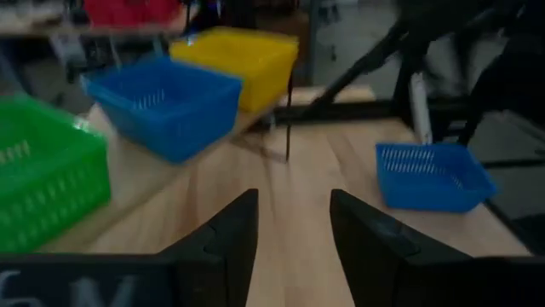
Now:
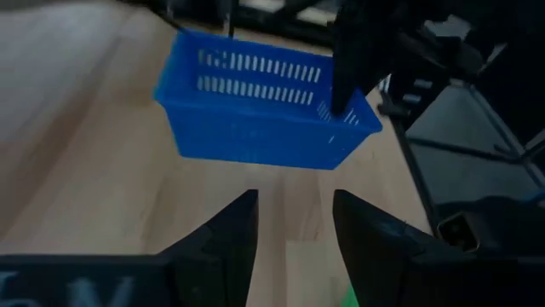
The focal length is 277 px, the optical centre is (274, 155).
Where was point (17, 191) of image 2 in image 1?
out of view
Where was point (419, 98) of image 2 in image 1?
[457, 137]
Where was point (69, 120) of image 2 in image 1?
hidden
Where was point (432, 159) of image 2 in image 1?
hidden
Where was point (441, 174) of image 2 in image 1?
[494, 194]
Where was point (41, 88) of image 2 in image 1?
[155, 229]
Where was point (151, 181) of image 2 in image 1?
[276, 293]
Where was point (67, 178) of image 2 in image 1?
out of view
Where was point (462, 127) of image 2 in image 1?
[494, 141]
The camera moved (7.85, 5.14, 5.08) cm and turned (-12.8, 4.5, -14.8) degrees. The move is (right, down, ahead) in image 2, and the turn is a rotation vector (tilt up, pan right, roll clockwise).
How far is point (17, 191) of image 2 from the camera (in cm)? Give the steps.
Match in image 1: out of view, so can't triangulate
Estimated depth ≈ 25.7 cm
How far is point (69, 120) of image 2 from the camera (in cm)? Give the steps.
Match in image 1: hidden, so can't triangulate
Estimated depth ≈ 32.1 cm
